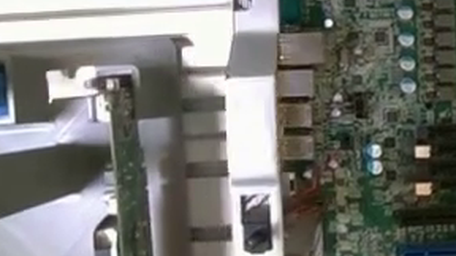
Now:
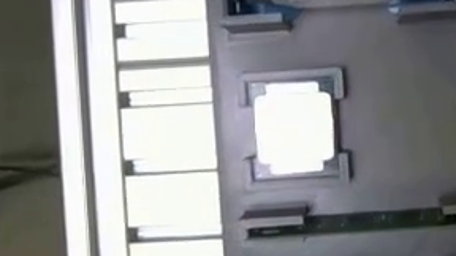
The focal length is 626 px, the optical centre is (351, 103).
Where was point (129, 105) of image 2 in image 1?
out of view
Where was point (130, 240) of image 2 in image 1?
out of view
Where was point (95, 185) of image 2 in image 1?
out of view
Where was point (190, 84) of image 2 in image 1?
out of view
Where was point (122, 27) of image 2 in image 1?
out of view
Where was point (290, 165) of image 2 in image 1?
out of view
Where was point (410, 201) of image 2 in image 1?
out of view
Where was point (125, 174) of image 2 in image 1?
out of view
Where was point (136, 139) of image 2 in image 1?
out of view
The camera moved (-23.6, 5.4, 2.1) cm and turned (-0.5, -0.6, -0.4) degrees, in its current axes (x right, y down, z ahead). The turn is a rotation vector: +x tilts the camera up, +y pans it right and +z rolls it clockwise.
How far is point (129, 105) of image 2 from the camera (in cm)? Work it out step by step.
In image 1: out of view, so can't triangulate
Depth ≈ 36.7 cm
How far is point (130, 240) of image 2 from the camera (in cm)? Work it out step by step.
In image 1: out of view, so can't triangulate
Depth ≈ 36.7 cm
